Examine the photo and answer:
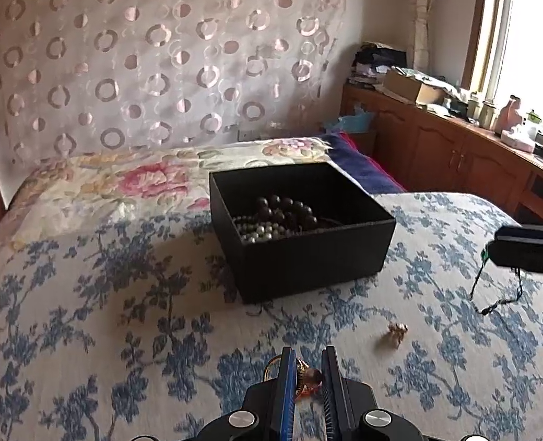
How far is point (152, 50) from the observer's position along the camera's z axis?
1.67 metres

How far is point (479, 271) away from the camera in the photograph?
28.3 centimetres

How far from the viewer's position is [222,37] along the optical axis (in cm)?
177.2

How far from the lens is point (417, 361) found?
191 mm

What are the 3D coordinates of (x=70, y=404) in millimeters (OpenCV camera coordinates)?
(-134, 108, 151)

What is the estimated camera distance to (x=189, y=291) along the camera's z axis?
245 mm

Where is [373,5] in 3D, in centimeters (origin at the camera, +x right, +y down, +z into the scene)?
(66.7, -162.6, 189.5)

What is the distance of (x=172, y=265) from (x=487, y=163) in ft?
4.70

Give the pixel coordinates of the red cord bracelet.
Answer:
(307, 384)

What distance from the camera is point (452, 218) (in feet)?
1.24

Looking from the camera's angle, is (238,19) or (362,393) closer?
(362,393)

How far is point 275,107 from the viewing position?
210.5cm

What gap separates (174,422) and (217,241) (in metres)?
0.18

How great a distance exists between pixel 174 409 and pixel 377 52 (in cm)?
228.3

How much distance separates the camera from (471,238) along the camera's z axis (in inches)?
13.36

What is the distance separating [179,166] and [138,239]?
95.3 cm

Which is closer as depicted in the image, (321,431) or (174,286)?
(321,431)

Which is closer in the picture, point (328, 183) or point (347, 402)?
point (347, 402)

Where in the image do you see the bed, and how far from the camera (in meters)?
(111, 319), 0.217 meters
